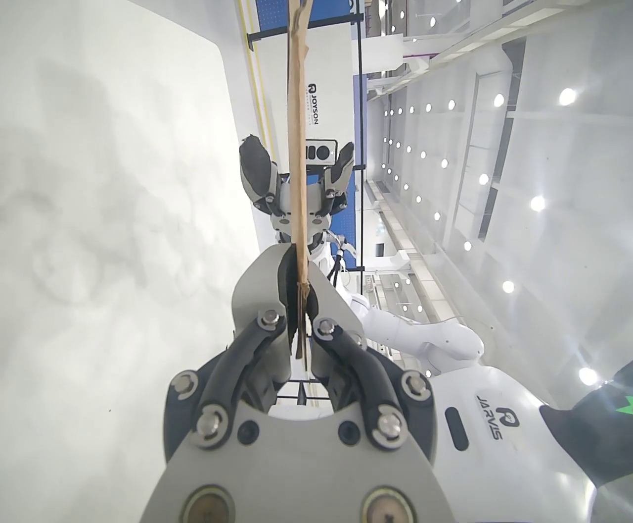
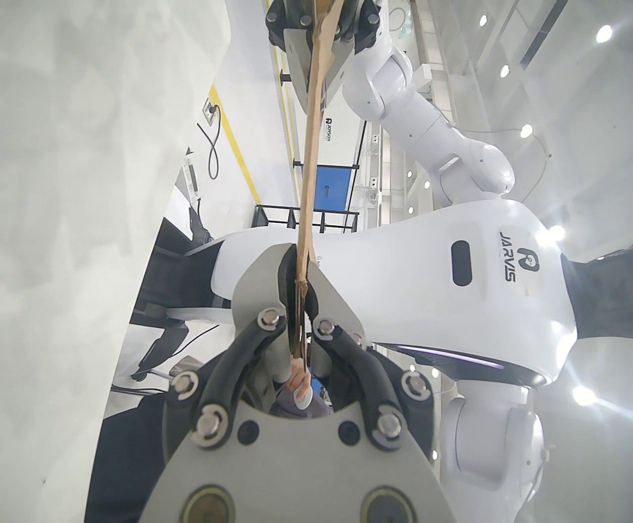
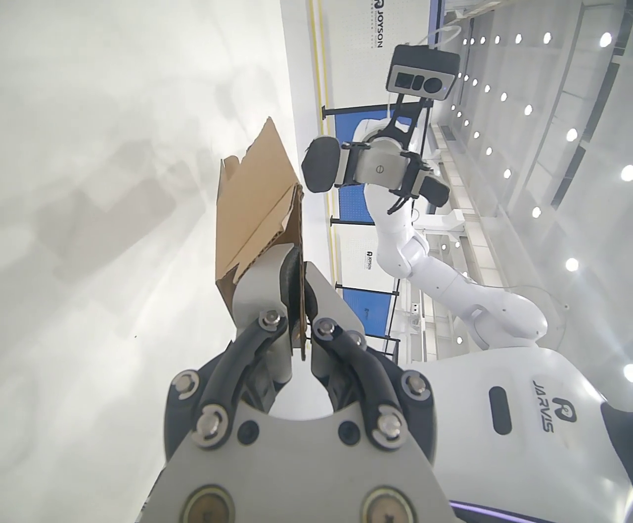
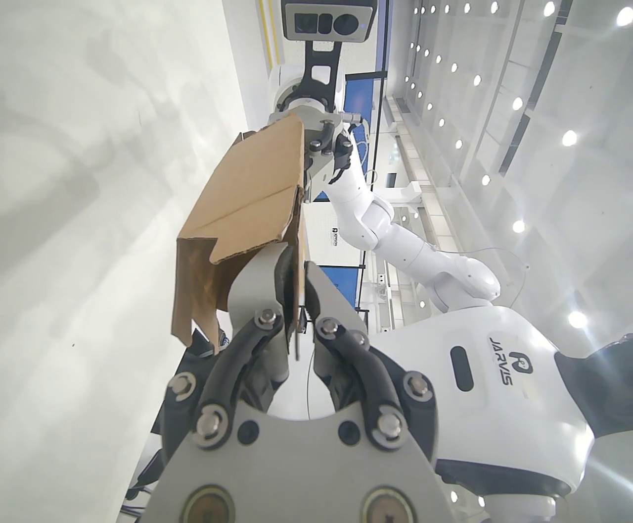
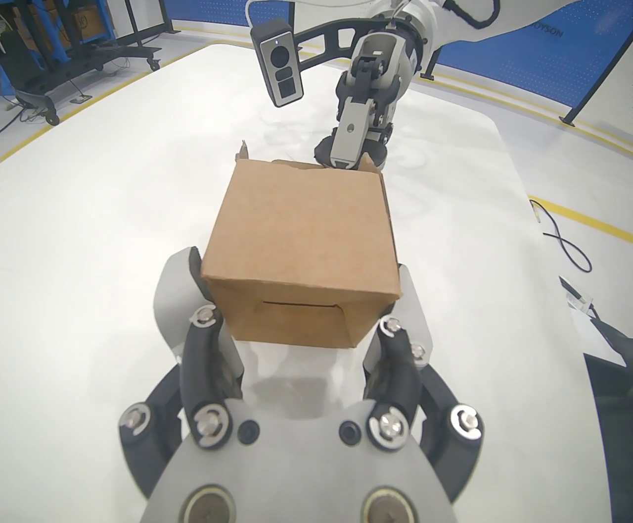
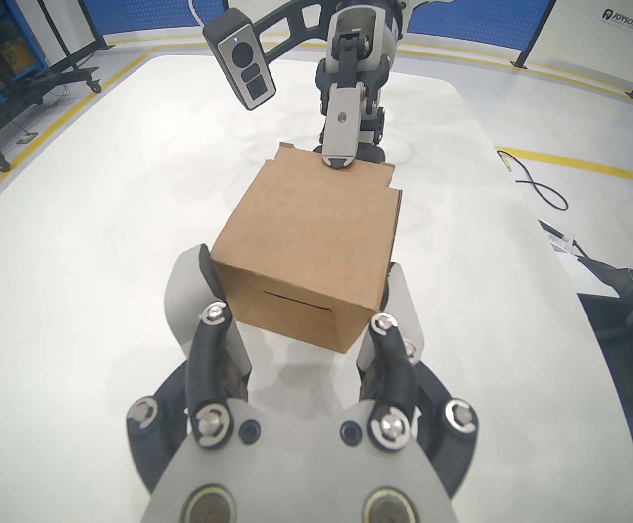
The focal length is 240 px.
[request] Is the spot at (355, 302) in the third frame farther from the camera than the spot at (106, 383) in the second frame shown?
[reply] yes
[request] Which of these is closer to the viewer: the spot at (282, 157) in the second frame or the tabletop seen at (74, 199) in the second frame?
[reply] the tabletop seen at (74, 199) in the second frame
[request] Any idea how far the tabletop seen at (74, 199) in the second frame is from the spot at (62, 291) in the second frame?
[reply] roughly 0.09 m
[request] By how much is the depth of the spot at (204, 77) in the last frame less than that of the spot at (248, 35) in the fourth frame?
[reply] 1.53 m
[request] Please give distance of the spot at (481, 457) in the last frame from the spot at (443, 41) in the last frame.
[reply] roughly 3.40 m
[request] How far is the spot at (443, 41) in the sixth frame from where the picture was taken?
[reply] roughly 2.19 m
